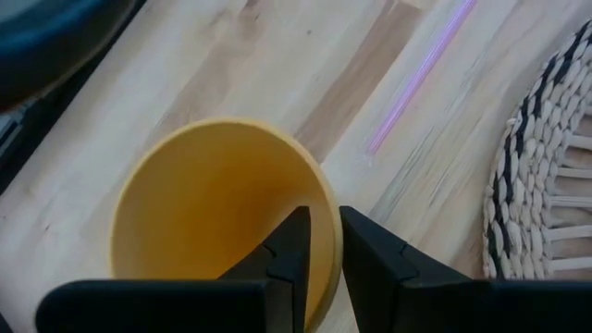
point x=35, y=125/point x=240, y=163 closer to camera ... point x=240, y=163
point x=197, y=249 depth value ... 0.152 meters
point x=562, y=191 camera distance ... 0.166 meters
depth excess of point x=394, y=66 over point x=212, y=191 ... 0.064 meters
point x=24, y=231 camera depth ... 0.257 meters
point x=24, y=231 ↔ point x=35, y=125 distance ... 0.093 meters
